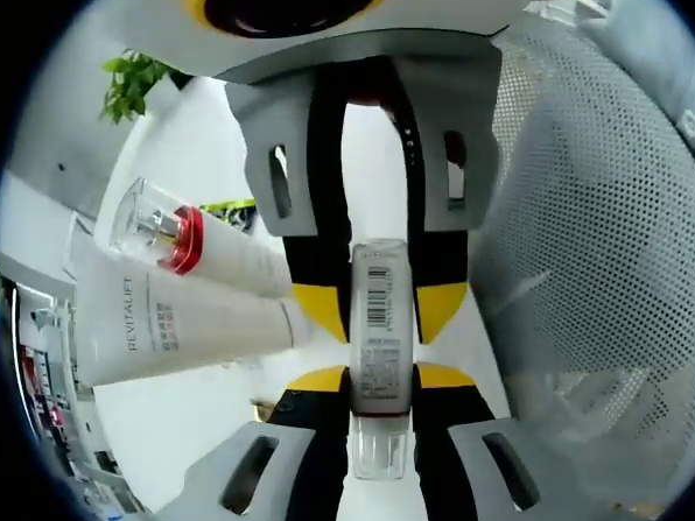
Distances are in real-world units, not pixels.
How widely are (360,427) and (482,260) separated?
162 mm

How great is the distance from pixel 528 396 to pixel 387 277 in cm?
16.8

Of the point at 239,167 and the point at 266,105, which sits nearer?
the point at 266,105

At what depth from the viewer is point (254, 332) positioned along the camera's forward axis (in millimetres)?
144

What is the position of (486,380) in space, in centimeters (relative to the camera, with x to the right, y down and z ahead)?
(10.9, 9.8, 15.8)

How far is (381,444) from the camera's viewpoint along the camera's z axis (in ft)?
0.30

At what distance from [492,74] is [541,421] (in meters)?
0.23

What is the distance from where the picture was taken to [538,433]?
0.12 m

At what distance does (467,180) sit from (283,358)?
0.21 meters

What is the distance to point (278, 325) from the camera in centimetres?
17.0

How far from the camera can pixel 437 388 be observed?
0.08 metres

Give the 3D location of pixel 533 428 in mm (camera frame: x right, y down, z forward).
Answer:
(151, 144, 126)

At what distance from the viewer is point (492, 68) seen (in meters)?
0.04

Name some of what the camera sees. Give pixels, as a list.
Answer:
- white mesh basket (604, 265)
- small clear bottle (380, 352)
- green plant (132, 78)

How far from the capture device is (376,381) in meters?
0.10

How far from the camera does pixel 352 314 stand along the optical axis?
0.11 metres

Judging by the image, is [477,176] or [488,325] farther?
[488,325]

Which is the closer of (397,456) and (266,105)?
(266,105)
